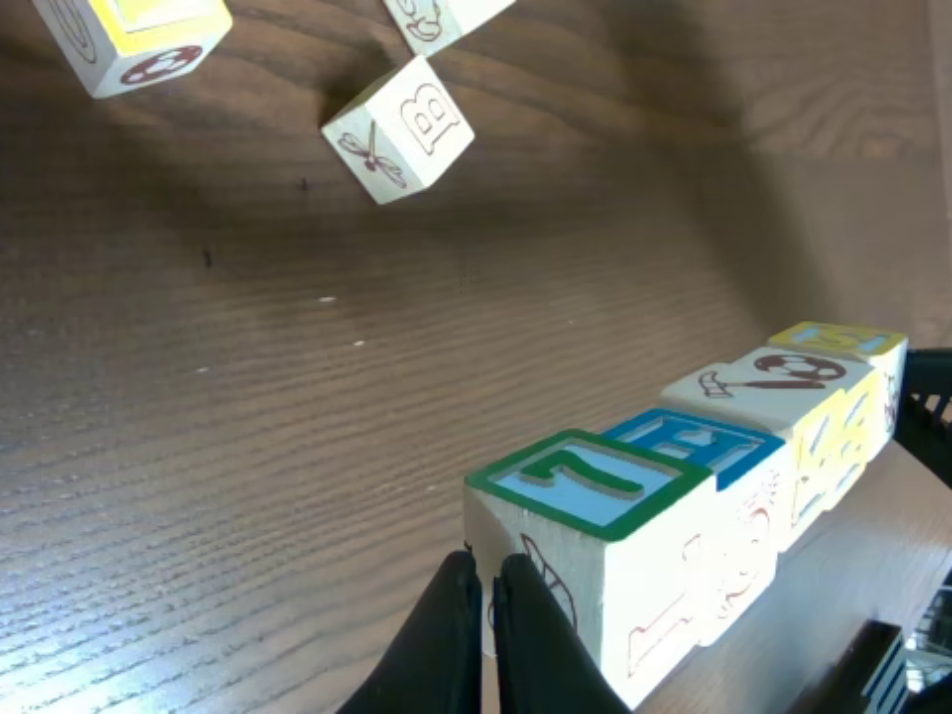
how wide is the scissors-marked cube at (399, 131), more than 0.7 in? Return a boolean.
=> true
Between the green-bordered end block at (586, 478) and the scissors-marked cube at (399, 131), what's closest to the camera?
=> the green-bordered end block
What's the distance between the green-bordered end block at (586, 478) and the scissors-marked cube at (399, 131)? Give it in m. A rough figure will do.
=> approx. 0.13 m
